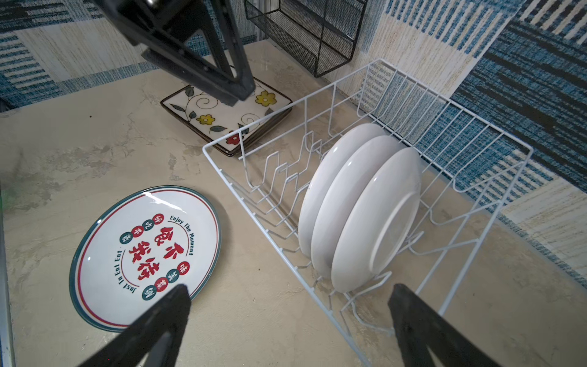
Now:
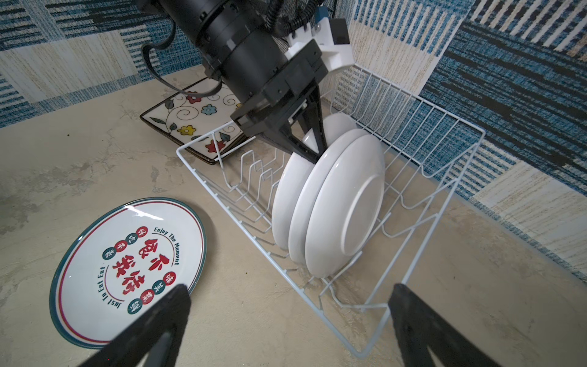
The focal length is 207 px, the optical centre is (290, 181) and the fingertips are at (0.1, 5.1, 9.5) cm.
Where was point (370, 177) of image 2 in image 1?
[407, 194]
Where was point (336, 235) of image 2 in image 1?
[365, 253]
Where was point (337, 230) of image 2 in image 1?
[367, 246]
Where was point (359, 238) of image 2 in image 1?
[387, 255]
